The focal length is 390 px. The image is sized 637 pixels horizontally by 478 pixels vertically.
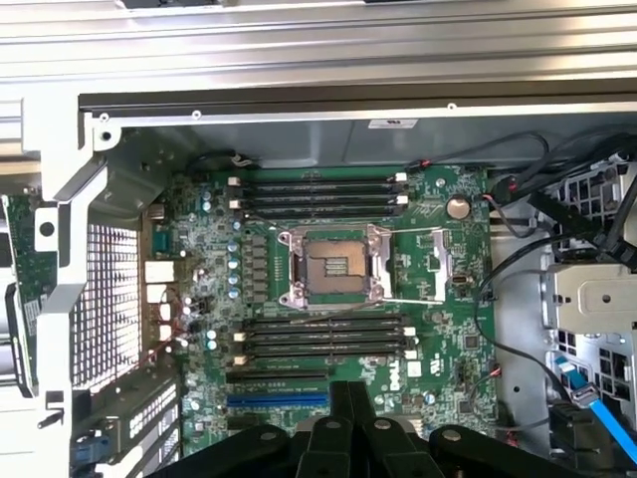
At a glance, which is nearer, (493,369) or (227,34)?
(493,369)

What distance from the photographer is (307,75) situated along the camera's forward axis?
38.4 centimetres

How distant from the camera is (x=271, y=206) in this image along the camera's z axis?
1.174ft

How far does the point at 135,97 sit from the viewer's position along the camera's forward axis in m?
0.209

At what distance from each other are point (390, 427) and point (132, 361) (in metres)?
0.264

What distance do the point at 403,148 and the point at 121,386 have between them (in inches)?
11.03

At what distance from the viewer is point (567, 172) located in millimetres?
337

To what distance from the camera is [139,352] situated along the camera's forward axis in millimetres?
317

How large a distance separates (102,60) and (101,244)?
0.753ft

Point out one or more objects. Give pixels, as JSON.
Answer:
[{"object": "green motherboard", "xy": [438, 259]}]

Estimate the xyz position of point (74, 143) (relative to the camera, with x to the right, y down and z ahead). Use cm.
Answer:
(-13.2, -5.4, 21.0)

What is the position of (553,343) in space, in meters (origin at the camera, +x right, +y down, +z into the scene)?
(0.222, 0.094, 0.365)

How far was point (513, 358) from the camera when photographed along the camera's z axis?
0.365 m

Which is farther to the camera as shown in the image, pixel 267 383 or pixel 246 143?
pixel 267 383

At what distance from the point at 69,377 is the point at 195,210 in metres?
0.187

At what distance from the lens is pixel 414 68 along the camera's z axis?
0.382 meters

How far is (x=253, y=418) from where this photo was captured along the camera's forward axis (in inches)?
13.74

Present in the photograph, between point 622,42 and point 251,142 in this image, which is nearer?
point 251,142
